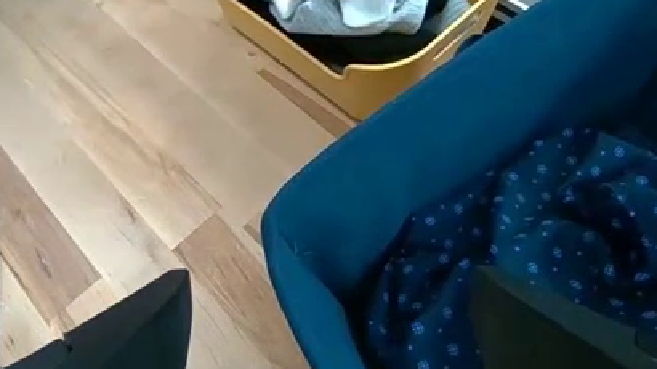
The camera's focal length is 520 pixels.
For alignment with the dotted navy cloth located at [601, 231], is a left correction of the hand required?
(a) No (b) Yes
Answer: a
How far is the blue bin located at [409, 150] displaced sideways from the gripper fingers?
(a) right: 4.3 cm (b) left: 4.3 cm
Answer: a
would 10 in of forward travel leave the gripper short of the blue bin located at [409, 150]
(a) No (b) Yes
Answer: a
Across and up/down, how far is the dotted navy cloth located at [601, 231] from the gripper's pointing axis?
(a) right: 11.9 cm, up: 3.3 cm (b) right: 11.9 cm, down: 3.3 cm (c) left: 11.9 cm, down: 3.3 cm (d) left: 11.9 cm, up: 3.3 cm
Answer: b
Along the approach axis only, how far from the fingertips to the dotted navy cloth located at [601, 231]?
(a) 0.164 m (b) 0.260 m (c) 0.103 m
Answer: c
